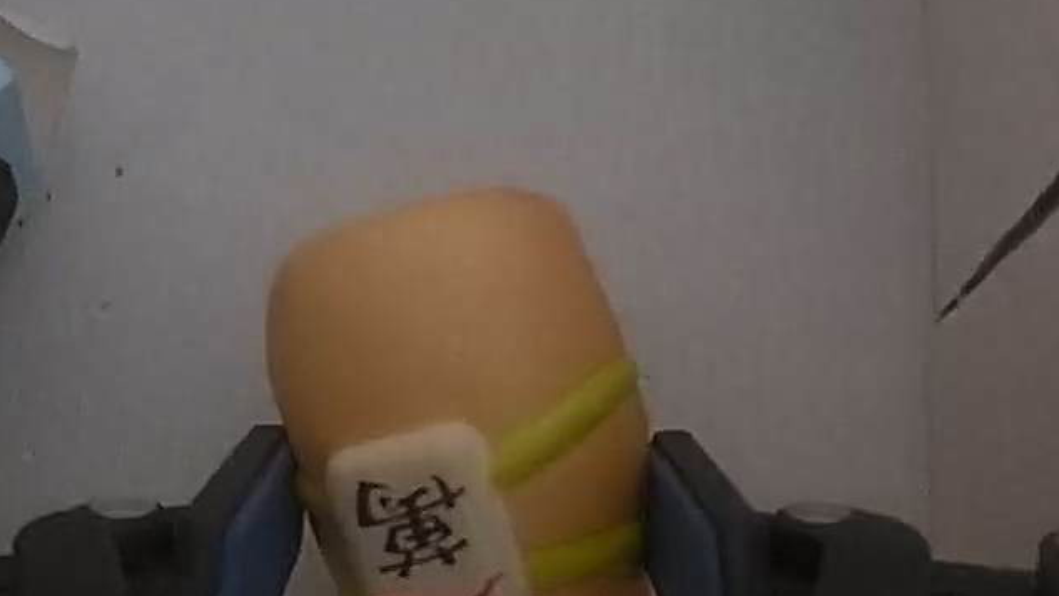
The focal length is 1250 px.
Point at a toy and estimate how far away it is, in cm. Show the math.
Location: (451, 371)
Opposite edges: (316, 529), (647, 440)
Size in pixels = sqrt((647 - 316)^2 + (529 - 440)^2) = 343 px
Physical size ≈ 3.9 cm
Distance from the camera = focal length * physical size / size in pixels = 1250 * 3.9 / 343 = 14.2 cm
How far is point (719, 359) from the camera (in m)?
0.202
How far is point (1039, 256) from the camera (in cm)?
15.3
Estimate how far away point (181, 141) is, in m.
0.222
